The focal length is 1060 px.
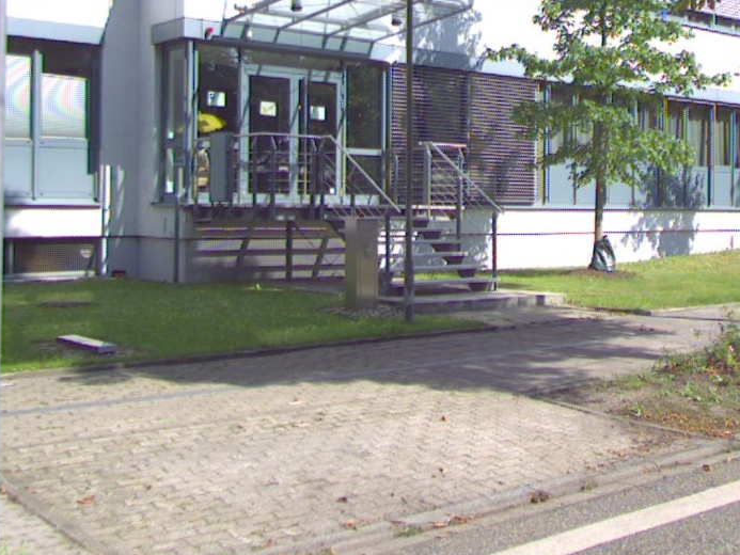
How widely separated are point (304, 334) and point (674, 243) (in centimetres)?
1601

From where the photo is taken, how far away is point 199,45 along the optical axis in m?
18.4

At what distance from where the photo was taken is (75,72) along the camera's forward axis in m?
20.5

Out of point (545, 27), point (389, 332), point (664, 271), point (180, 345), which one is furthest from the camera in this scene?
point (545, 27)

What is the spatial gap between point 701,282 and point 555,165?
222 inches

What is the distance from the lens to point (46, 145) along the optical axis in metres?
17.5

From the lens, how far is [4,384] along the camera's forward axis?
850cm

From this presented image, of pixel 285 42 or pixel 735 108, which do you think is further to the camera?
pixel 735 108

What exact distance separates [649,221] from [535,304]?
1073 centimetres

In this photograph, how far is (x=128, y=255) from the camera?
18.4 meters

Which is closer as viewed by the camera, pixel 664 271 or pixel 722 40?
pixel 664 271

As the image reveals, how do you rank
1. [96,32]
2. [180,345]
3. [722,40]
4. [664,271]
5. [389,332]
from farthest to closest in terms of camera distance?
[722,40] → [664,271] → [96,32] → [389,332] → [180,345]

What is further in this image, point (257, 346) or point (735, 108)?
point (735, 108)

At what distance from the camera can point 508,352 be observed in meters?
10.4

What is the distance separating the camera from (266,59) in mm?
20254

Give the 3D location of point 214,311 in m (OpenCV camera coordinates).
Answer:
(-1.86, 0.38, 12.90)

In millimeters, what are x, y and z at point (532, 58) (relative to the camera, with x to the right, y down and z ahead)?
(2877, -3729, 18424)

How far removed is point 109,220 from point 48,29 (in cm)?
318

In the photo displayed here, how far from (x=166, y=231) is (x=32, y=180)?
88.6 inches

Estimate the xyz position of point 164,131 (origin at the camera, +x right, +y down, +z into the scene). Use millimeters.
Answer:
(-3419, -2356, 17826)

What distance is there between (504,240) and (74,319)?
441 inches

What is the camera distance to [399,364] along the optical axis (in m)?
9.64

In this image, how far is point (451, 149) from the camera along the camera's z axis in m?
20.5
